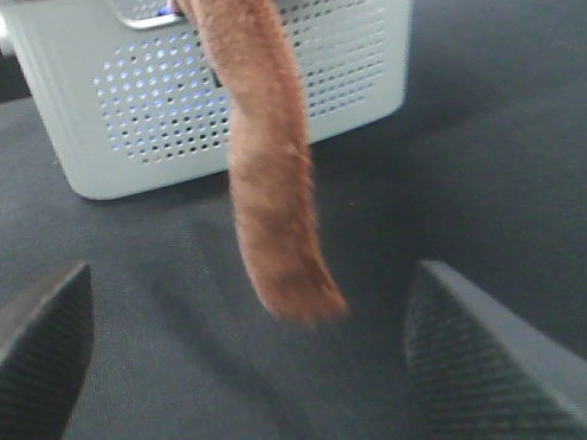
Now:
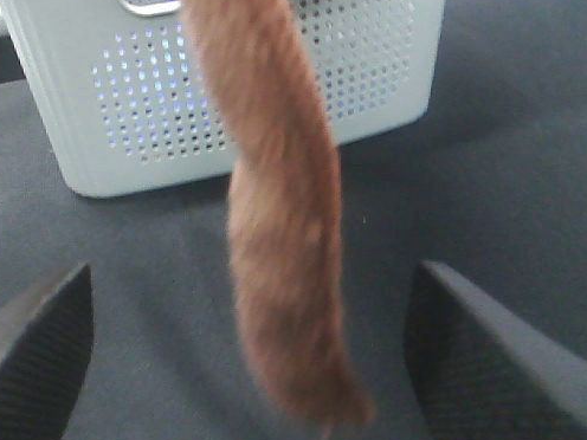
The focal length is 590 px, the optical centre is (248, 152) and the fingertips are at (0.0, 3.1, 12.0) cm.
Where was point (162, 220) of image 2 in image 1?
[166, 216]
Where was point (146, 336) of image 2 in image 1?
[160, 316]
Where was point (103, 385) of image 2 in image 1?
[125, 360]
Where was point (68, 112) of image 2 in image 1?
[74, 120]
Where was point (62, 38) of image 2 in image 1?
[65, 52]
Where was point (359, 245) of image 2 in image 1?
[347, 226]
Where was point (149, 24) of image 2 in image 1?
[145, 36]
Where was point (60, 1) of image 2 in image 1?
[63, 20]
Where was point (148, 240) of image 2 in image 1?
[154, 235]
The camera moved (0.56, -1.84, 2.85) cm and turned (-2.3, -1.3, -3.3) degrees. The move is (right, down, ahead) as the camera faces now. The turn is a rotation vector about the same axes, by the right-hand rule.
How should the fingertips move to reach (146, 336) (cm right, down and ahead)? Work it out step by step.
In image 1: (160, 316)
Lens distortion: small
Corrected for the turn = (160, 316) rotated by (2.3, 1.3, 3.3) degrees = (166, 285)
Shift in y = 285 − 336 = -51 px
Pixels from centre = 285 − 152 = 133 px
Depth = (focal length × move down − pixels from centre × move ahead) / shift = (590 × (-1.84) − 133 × 2.85) / (-51) = (-1085.6 − 379.05) / (-51) = -1464.65 / (-51) = 28.7 cm
Right of the camera = (x − centre x) × depth / focal length = (146 − 248) × 28.7 / 590 = -5.0 cm
Down from the camera = (y − centre y) × depth / focal length = (336 − 152) × 28.7 / 590 = 9.0 cm
Offset = (right, down, depth) − fingertips = (-5.0, 9.0, 28.7) − (0.0, 3.1, 12.0) = (-5.0, 5.9, 16.7) cm
If I closed now, would that point be between the fingertips? no
